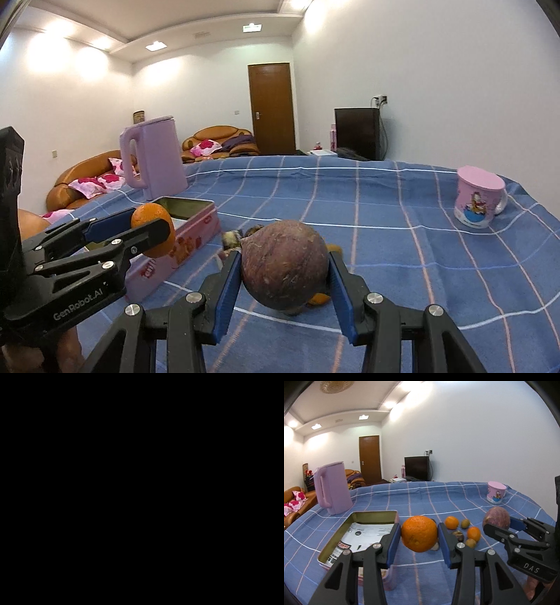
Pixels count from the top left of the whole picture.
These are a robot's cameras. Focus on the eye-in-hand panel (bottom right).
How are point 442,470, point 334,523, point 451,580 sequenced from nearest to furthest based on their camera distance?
point 451,580 → point 334,523 → point 442,470

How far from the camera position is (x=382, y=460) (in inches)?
157.83

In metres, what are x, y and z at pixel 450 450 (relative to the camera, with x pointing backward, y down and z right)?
(-1.354, -0.702, 0.447)

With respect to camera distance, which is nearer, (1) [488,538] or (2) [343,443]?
(1) [488,538]

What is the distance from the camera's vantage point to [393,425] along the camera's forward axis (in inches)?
102.51

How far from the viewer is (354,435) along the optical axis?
302.0cm

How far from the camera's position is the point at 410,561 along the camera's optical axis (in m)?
0.178

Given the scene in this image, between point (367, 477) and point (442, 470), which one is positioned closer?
point (442, 470)

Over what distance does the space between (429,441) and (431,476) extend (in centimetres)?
63.3

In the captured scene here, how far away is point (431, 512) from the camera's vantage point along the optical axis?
0.356 meters

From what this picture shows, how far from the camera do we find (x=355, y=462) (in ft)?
11.167

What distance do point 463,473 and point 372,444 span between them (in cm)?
388.9

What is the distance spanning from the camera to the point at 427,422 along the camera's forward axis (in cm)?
151.8

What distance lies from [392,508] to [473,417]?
136.3 cm

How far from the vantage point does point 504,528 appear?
0.108 meters

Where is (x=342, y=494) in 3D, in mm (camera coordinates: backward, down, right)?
(-361, -20, -325)

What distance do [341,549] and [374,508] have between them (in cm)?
22.6
